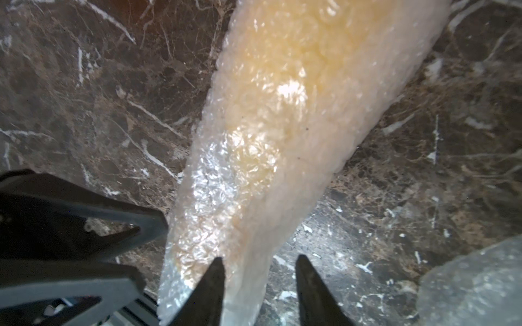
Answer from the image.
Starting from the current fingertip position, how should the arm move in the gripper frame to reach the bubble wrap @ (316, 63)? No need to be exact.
2cm to the right, then 9cm up, then 3cm forward.

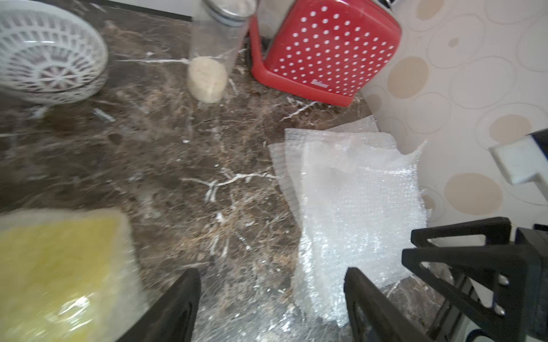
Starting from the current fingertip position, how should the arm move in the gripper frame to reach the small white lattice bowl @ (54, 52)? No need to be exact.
27cm to the left, then 10cm up, then 21cm forward.

